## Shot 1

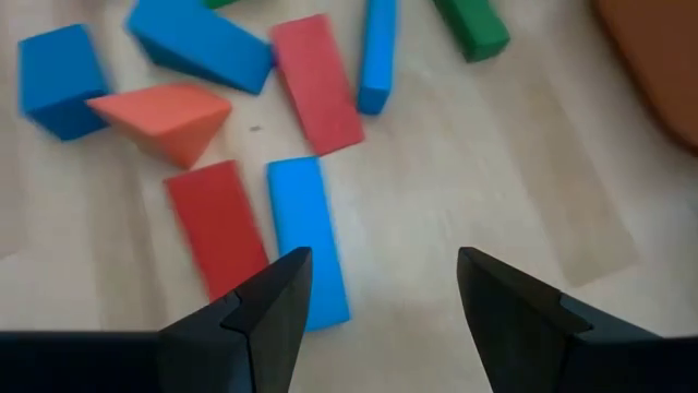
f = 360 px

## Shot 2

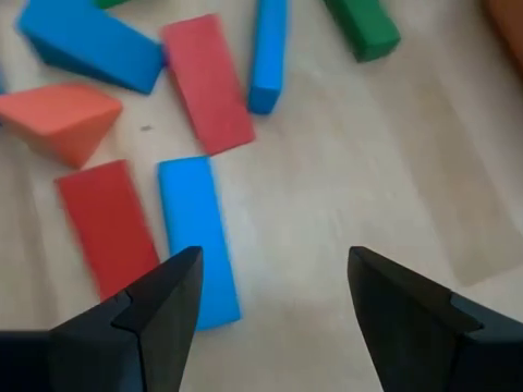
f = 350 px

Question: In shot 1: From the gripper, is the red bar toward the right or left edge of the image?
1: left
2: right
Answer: 1

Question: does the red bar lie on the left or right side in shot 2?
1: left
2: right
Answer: 1

